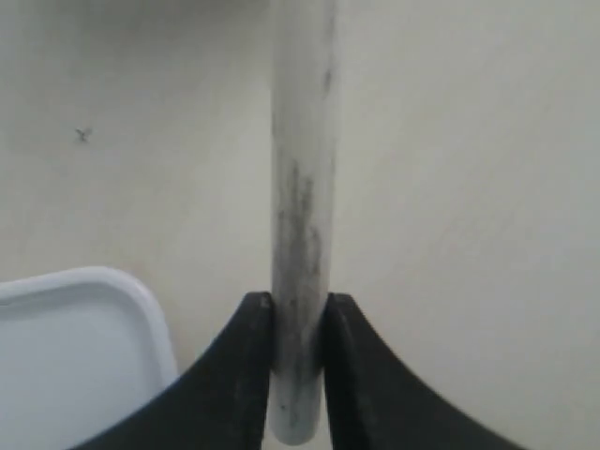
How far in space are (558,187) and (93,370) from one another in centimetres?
21.0

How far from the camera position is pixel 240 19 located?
0.19 meters

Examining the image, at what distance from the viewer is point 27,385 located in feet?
0.70

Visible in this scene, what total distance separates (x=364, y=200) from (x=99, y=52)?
0.13m

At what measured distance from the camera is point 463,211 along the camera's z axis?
18.4 cm

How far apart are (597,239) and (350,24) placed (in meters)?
0.13

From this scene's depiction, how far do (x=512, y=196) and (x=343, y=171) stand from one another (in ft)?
0.22

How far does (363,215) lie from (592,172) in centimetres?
8.7

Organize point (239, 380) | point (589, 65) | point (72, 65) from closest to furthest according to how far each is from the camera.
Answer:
point (239, 380) → point (589, 65) → point (72, 65)

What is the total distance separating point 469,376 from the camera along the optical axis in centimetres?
18.9

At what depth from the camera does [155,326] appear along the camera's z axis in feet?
0.63

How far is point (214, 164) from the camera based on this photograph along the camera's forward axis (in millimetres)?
195

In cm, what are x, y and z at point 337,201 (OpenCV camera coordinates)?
(1.6, -0.1, 18.9)

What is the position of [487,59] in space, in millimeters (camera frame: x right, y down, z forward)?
(72, -55, 178)

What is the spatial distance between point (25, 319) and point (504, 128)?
220mm

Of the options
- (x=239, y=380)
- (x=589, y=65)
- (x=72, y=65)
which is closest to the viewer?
(x=239, y=380)

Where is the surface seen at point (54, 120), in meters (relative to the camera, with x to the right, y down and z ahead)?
(-0.106, -0.036, 0.202)

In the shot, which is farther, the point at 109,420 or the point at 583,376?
the point at 109,420

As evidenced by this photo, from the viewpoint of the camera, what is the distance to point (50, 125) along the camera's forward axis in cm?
20.3

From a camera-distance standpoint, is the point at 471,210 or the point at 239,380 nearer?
the point at 239,380

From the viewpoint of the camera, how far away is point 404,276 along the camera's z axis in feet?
0.62

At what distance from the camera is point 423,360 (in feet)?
0.63

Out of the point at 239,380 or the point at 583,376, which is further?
the point at 583,376
